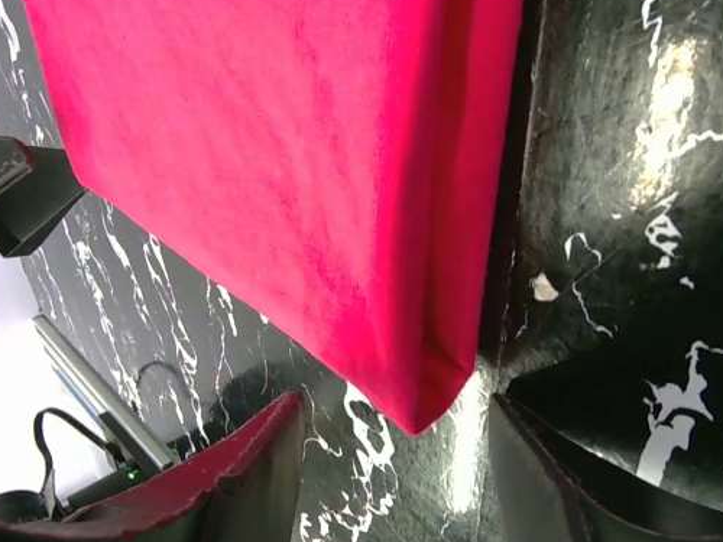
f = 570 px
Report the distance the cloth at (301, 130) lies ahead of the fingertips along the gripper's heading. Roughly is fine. About 0.04 meters, forward only.
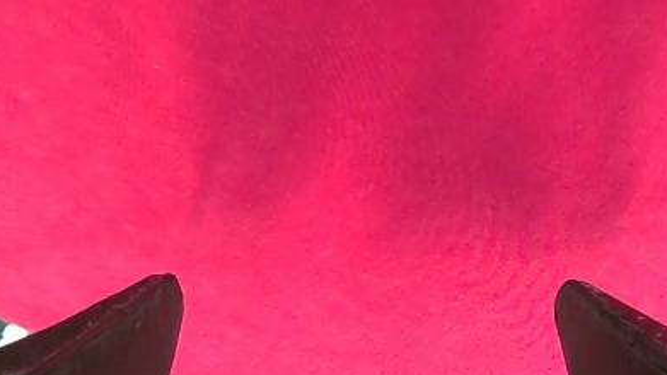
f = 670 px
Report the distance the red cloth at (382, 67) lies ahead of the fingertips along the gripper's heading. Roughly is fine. About 0.03 meters, forward only.
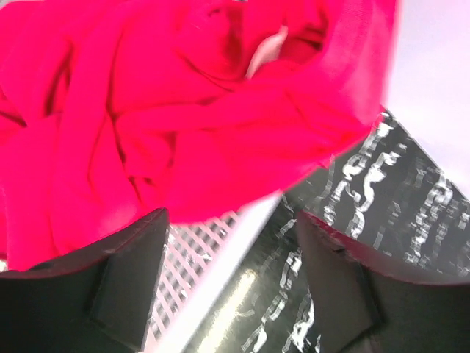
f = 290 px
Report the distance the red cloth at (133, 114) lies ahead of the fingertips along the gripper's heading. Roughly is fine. About 0.08 meters, forward only.
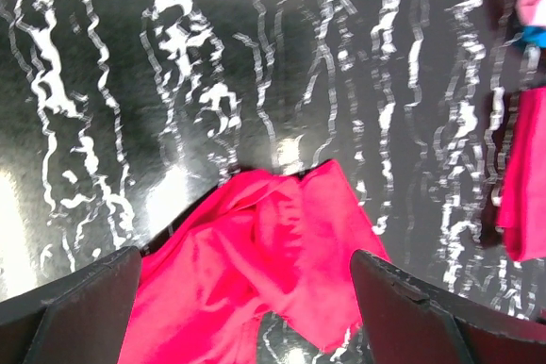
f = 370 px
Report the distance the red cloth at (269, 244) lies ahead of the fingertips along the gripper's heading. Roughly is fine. About 0.11 meters, forward only.
